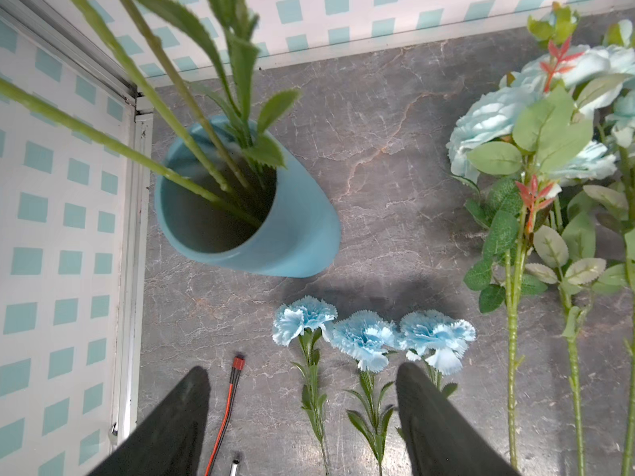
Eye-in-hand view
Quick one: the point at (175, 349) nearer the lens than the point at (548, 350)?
no
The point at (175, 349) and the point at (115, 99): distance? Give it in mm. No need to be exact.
386
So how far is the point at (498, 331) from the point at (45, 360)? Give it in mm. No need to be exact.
532
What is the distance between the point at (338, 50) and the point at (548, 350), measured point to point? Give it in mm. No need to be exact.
420
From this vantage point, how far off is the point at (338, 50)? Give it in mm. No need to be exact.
371
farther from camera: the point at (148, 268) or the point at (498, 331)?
point at (148, 268)
